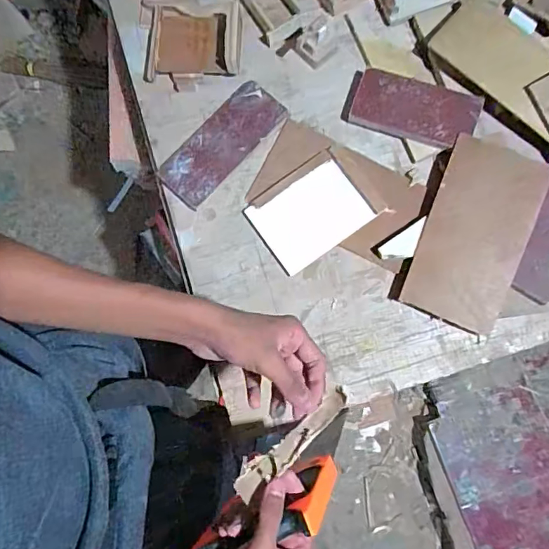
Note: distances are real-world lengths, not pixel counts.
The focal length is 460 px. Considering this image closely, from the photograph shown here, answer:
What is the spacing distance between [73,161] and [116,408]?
4.679ft

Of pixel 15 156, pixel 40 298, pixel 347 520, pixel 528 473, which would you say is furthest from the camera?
pixel 15 156

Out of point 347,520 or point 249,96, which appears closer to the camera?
point 249,96

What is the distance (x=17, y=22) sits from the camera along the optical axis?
1.709 metres

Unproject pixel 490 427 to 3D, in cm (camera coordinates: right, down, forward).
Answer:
(58.0, 41.0, 121.3)

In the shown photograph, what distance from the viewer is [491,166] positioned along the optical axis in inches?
27.90

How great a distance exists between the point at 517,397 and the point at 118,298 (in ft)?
3.907

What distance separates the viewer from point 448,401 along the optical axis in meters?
1.239

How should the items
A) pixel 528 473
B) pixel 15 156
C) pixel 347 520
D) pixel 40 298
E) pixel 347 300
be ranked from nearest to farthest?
pixel 40 298 → pixel 347 300 → pixel 528 473 → pixel 347 520 → pixel 15 156

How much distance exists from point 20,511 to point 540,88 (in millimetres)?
844

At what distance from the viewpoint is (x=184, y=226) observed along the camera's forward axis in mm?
740

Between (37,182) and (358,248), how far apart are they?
131.2 cm

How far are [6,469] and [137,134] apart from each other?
73.0cm

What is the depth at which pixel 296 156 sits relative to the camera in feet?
2.432

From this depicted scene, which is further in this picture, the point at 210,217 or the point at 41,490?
the point at 210,217

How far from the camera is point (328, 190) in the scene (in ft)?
2.398

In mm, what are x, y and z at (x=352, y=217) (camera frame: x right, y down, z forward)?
(124, -89, 723)

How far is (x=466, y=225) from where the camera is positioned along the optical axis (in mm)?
694

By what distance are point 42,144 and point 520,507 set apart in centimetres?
185.4

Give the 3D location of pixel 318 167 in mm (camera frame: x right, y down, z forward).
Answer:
(70, -171, 734)

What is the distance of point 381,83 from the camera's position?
742 mm

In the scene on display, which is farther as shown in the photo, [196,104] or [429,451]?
[429,451]

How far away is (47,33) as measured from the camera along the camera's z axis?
1.751 m
